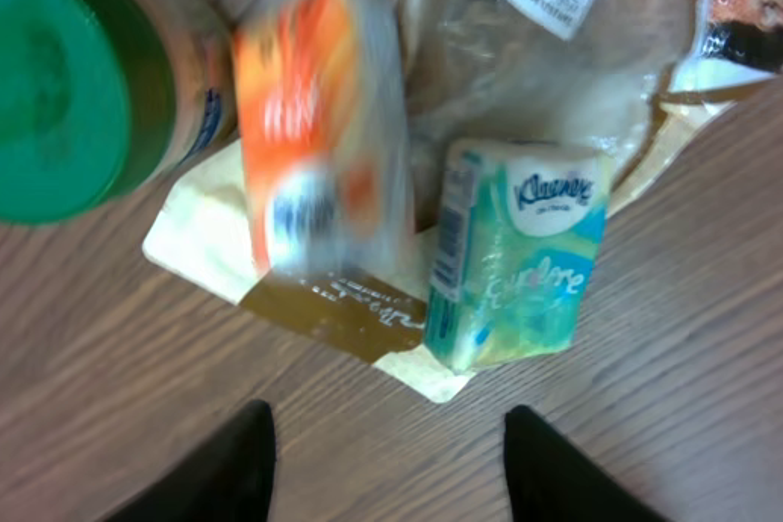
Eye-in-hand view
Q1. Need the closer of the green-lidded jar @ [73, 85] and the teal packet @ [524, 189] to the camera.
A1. The green-lidded jar.

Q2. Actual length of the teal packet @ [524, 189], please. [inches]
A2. 2.8 inches.

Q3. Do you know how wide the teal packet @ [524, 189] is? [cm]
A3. 5.0 centimeters.

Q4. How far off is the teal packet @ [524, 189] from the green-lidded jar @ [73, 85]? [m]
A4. 0.117 meters.

